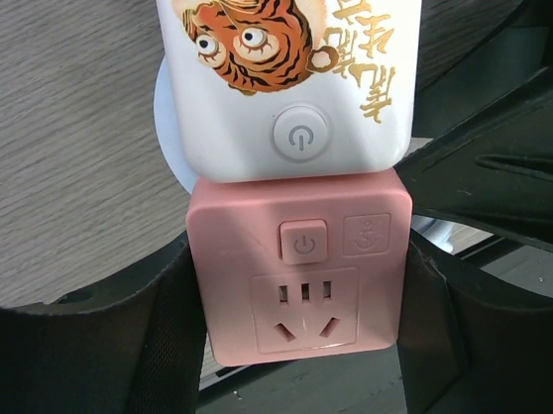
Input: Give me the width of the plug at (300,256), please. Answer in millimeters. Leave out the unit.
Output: 57
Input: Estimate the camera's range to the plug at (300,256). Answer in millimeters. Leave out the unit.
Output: 102
